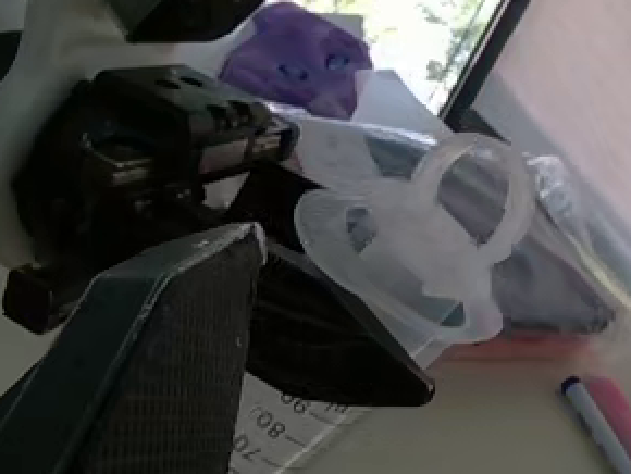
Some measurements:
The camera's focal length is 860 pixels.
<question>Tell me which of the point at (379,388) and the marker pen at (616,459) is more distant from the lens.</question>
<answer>the marker pen at (616,459)</answer>
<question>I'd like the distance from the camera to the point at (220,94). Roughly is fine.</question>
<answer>approximately 229 mm</answer>
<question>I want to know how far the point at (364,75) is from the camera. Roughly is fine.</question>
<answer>approximately 732 mm</answer>
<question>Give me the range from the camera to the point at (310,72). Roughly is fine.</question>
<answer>approximately 714 mm</answer>
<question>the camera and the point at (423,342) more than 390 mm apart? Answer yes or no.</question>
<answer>no</answer>
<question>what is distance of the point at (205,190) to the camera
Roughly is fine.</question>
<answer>approximately 223 mm</answer>
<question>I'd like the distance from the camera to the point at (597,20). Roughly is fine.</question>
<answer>approximately 879 mm</answer>
